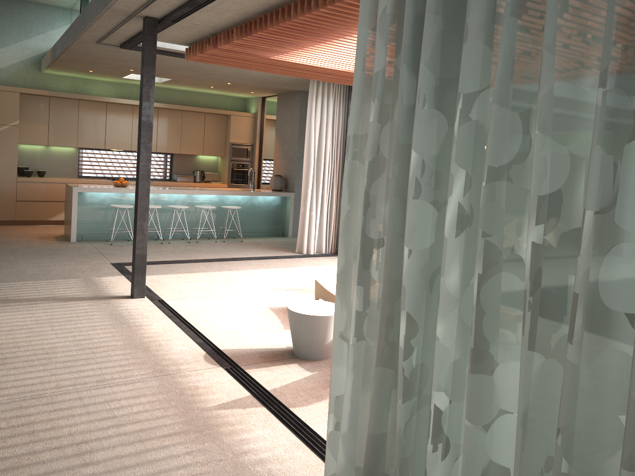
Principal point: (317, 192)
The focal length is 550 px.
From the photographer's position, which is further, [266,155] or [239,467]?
[266,155]

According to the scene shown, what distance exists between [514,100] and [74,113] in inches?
426

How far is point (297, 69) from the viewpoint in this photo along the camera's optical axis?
23.7ft

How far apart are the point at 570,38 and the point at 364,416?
60.6 inches

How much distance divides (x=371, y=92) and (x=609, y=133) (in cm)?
100

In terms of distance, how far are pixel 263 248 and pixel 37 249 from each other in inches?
138

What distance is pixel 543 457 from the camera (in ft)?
4.92

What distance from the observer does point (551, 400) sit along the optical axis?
4.92 feet

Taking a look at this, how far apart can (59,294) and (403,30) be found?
16.6ft

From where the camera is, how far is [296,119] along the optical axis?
36.3 ft

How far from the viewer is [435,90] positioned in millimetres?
1798

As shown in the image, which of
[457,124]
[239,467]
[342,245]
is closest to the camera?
[457,124]

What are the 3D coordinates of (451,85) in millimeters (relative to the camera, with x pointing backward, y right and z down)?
(-1822, 444, -353)

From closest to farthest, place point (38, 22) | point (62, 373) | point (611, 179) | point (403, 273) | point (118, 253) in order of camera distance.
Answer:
point (611, 179), point (403, 273), point (62, 373), point (118, 253), point (38, 22)

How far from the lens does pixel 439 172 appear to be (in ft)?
5.98

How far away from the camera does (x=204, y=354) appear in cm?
432

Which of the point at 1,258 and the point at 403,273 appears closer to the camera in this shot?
the point at 403,273

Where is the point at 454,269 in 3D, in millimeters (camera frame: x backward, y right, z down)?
(-1723, 430, 243)

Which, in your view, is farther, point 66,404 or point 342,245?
point 66,404

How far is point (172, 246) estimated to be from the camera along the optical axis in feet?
29.8

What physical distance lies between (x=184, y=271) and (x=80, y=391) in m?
3.83

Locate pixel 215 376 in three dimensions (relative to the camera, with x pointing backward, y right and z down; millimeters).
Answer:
(-3915, -729, 1319)

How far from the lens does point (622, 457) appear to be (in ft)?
4.13
